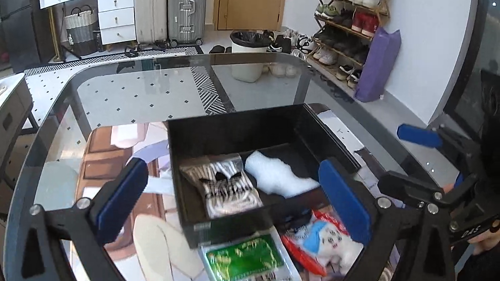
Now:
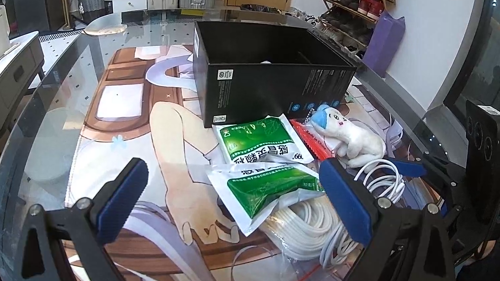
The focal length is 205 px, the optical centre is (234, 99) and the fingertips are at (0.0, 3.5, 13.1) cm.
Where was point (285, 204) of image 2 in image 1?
out of view
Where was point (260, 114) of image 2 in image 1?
[248, 229]
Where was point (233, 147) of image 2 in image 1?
[220, 276]
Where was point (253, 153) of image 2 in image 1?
out of view
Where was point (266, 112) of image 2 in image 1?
[255, 227]
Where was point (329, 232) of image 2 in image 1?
out of view
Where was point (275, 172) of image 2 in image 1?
out of view
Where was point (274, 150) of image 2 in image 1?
[261, 279]
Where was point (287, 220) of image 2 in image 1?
out of view
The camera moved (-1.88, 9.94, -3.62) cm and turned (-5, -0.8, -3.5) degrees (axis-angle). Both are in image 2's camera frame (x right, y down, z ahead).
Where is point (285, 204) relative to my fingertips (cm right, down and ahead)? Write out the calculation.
Match in image 1: out of view, so can't triangulate
Depth by eye ≈ 12.2 cm
Right of the camera ≈ 3.5 cm
Down from the camera ≈ 7.0 cm
From the fingertips = (right, down, depth) − fingertips = (3.5, 7.0, 12.2) − (0.0, 3.5, 13.1) = (3.5, 3.5, -0.9) cm
Would the fingertips close on that exact spot? no
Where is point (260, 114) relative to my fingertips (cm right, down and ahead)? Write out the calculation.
Match in image 1: (248, 229)
Lens distortion: too large to triangulate
Depth by eye ≈ 21.3 cm
Right of the camera = (x − centre x) × depth / focal length = (260 − 234) × 21.3 / 205 = 2.7 cm
Down from the camera = (y − centre y) × depth / focal length = (114 − 99) × 21.3 / 205 = 1.6 cm
From the fingertips = (right, down, depth) − fingertips = (2.7, 1.6, 21.3) − (0.0, 3.5, 13.1) = (2.7, -1.9, 8.2) cm
Would the fingertips close on that exact spot? no
